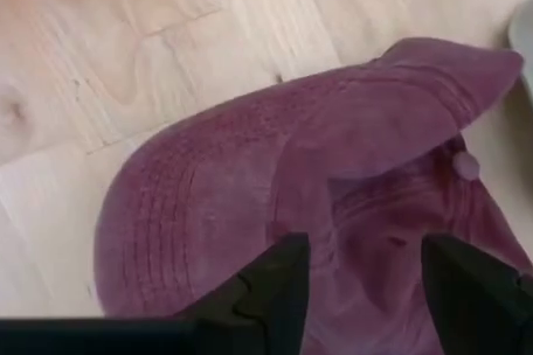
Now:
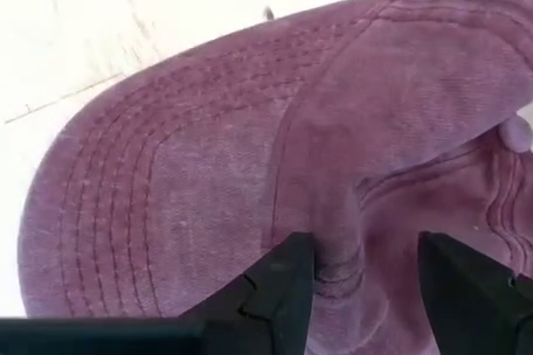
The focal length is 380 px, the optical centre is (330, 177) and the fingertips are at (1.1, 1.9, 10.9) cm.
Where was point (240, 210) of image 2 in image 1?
[251, 210]
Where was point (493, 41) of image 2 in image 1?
[423, 93]
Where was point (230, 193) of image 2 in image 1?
[246, 197]
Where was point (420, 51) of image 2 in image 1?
[377, 101]
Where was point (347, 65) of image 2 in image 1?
[330, 111]
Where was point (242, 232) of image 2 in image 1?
[253, 226]
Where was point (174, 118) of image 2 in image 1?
[210, 147]
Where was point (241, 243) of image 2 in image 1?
[252, 234]
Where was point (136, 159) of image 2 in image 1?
[181, 173]
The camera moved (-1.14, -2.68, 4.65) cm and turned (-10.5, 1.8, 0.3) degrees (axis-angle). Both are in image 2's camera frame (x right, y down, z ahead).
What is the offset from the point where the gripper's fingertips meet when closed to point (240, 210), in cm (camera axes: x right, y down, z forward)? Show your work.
Same point in image 1: (251, 210)
Lens distortion: small
Without the rotation = (251, 210) rotated by (10.5, -1.8, -0.3) degrees = (238, 141)
Parallax in y = 141 - 210 = -69 px
Pixels from centre = 141 - 177 = -36 px
Depth = (focal length × move down - pixels from centre × move ahead) / parallax = (380 × (-2.68) - (-36) × 4.65) / (-69) = (-1018.4 - (-167.4)) / (-69) = -851 / (-69) = 12.3 cm
Right of the camera = (x - centre x) × depth / focal length = (240 - 330) × 12.3 / 380 = -2.9 cm
Down from the camera = (y - centre y) × depth / focal length = (210 - 177) × 12.3 / 380 = 1.1 cm
From the fingertips = (right, down, depth) - fingertips = (-2.9, 1.1, 12.3) - (1.1, 1.9, 10.9) = (-4.0, -0.8, 1.4) cm
Between the fingers? no
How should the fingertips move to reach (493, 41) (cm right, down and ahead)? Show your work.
Same point in image 1: (423, 93)
Lens distortion: small
Without the rotation = (423, 93) rotated by (10.5, -1.8, -0.3) degrees = (415, 16)
Parallax in x = 415 - 493 = -78 px
Pixels from centre = 415 - 330 = 85 px
Depth = (focal length × move right - pixels from centre × move ahead) / parallax = (380 × (-1.14) - 85 × 4.65) / (-78) = (-433.2 - 395.25) / (-78) = -828.45 / (-78) = 10.6 cm
Right of the camera = (x - centre x) × depth / focal length = (493 - 330) × 10.6 / 380 = 4.5 cm
Down from the camera = (y - centre y) × depth / focal length = (41 - 177) × 10.6 / 380 = -3.8 cm
From the fingertips = (right, down, depth) - fingertips = (4.5, -3.8, 10.6) - (1.1, 1.9, 10.9) = (3.4, -5.7, -0.3) cm
Between the fingers? no
